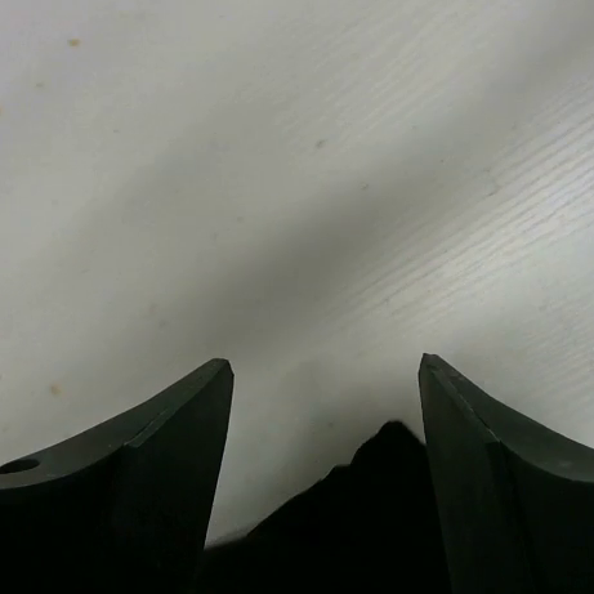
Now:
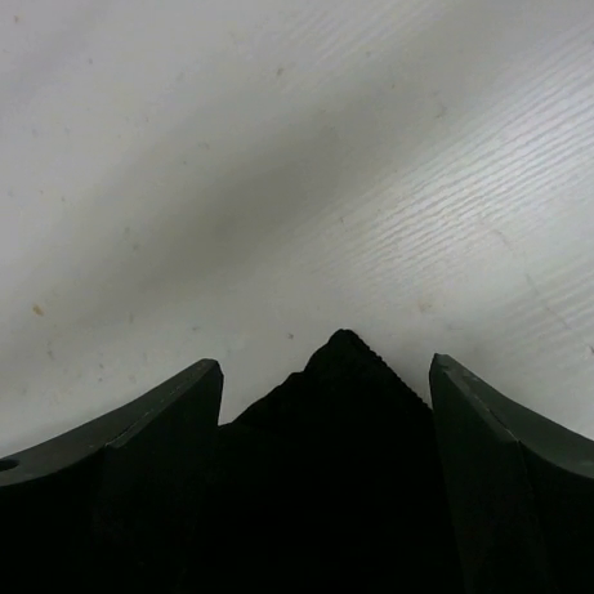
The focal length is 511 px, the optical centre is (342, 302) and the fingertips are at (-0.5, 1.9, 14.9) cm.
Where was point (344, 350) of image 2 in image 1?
[390, 439]
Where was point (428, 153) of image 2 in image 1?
[481, 233]
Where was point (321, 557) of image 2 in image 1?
out of view
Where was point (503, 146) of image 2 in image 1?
[562, 227]
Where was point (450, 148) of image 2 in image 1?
[505, 228]
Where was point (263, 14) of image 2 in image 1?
[302, 83]
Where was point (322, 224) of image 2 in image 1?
[367, 305]
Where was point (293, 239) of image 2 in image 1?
[335, 319]
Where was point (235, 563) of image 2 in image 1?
out of view
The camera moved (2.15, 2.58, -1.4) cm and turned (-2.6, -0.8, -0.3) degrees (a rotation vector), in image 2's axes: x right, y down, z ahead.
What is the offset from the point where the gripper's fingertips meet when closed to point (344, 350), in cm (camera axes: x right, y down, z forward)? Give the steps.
In image 1: (390, 439)
Lens distortion: small
With the camera's turn undone = (390, 439) rotated by (2.6, 0.8, 0.3) degrees = (396, 415)
Disparity in y = 415 - 350 = 65 px
Pixels from centre = 415 - 302 = 113 px
Depth = (focal length * move down - pixels from centre * move ahead) / disparity = (511 * 2.58 - 113 * (-1.4)) / 65 = (1318.38 - (-158.2)) / 65 = 1476.58 / 65 = 22.7 cm
Right of the camera = (x - centre x) * depth / focal length = (344 - 342) * 22.7 / 511 = 0.1 cm
Down from the camera = (y - centre y) * depth / focal length = (350 - 302) * 22.7 / 511 = 2.1 cm
Offset = (right, down, depth) - fingertips = (0.1, 2.1, 22.7) - (-0.5, 1.9, 14.9) = (0.6, 0.2, 7.8) cm
Between the fingers? no
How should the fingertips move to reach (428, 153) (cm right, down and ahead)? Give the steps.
In image 1: (481, 233)
Lens distortion: small
With the camera's turn undone = (481, 233) rotated by (2.6, 0.8, 0.3) degrees = (490, 210)
Disparity in x = 490 - 428 = 62 px
Pixels from centre = 490 - 342 = 148 px
Depth = (focal length * move right - pixels from centre * move ahead) / disparity = (511 * 2.15 - 148 * (-1.4)) / 62 = (1098.65 - (-207.2)) / 62 = 1305.85 / 62 = 21.1 cm
Right of the camera = (x - centre x) * depth / focal length = (428 - 342) * 21.1 / 511 = 3.6 cm
Down from the camera = (y - centre y) * depth / focal length = (153 - 302) * 21.1 / 511 = -6.2 cm
Offset = (right, down, depth) - fingertips = (3.6, -6.2, 21.1) - (-0.5, 1.9, 14.9) = (4.1, -8.1, 6.2) cm
Between the fingers? no
